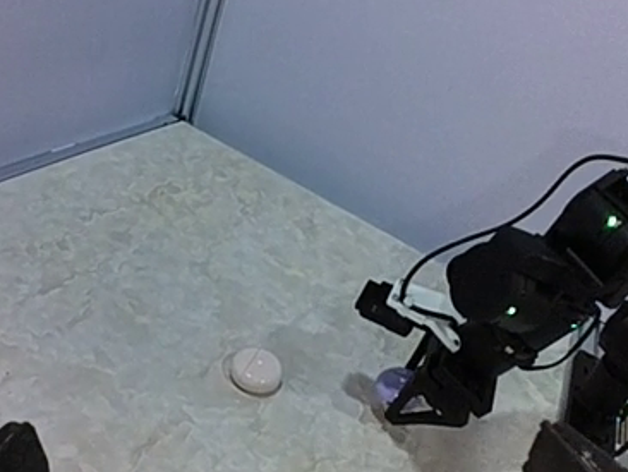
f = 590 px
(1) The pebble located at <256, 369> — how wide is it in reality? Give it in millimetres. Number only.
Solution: 52
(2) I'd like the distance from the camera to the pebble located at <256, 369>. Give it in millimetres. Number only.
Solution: 515
